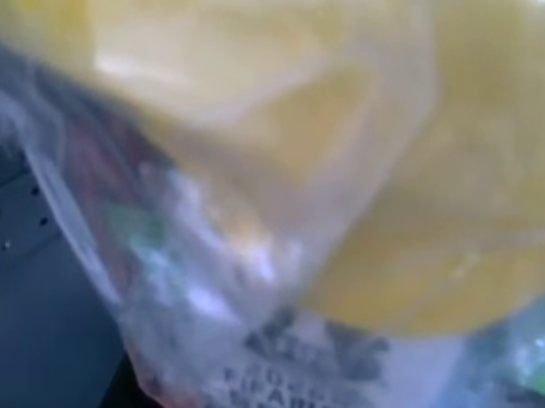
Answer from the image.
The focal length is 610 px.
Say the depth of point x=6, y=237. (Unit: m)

around 0.319 m

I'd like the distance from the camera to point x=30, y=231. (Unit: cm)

around 33.1 cm

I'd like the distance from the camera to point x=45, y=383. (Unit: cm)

around 29.9 cm

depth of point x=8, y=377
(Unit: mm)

around 296 mm

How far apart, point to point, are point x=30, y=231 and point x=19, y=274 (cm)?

around 2.5 cm

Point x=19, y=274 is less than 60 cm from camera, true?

yes

